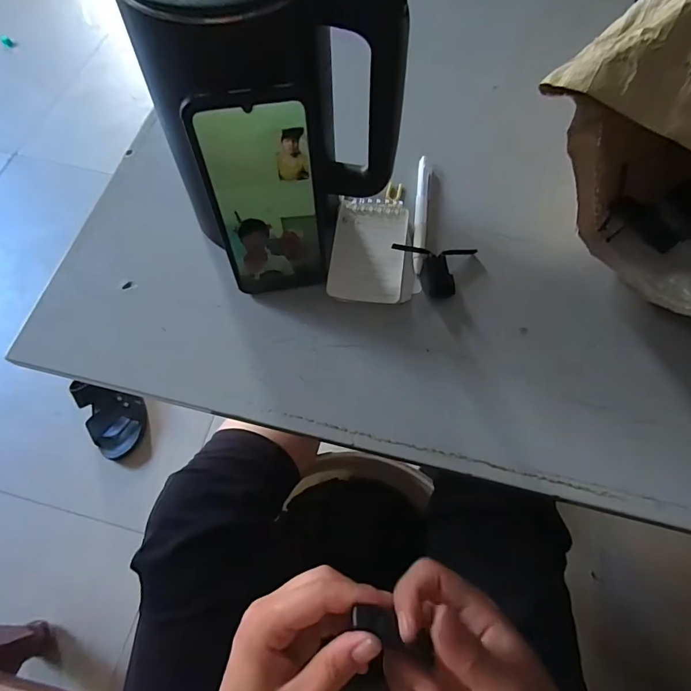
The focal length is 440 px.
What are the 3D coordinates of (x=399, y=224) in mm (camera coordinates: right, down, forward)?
(52, -117, 421)

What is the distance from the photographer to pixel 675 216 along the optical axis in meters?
0.420

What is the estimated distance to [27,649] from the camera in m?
0.668

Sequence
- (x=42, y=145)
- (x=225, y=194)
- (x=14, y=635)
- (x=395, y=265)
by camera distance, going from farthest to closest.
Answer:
1. (x=42, y=145)
2. (x=14, y=635)
3. (x=395, y=265)
4. (x=225, y=194)

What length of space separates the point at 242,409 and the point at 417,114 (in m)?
0.445

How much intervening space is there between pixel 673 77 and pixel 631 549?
0.800 m

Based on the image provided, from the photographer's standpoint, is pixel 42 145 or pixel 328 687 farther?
pixel 42 145

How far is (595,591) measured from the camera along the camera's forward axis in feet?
2.625

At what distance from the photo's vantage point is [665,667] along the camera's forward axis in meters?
0.757

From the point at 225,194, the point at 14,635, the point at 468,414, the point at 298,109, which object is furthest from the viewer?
the point at 14,635

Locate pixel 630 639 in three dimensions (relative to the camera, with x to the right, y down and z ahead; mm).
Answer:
(503, 519, 773)

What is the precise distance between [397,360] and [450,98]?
0.376 meters

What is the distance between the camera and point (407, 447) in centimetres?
34.9

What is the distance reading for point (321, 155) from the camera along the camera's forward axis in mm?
349

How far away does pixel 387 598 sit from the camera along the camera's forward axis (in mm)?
241

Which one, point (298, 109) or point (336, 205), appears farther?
point (336, 205)

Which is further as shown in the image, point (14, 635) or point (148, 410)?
point (148, 410)

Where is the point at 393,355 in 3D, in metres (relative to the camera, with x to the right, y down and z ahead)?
(0.042, 0.008, 0.380)

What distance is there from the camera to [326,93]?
319 millimetres

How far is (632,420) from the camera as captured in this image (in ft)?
1.198

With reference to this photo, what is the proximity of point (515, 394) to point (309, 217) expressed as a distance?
22.3 cm

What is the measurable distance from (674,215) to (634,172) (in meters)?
0.056

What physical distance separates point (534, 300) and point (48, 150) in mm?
1527
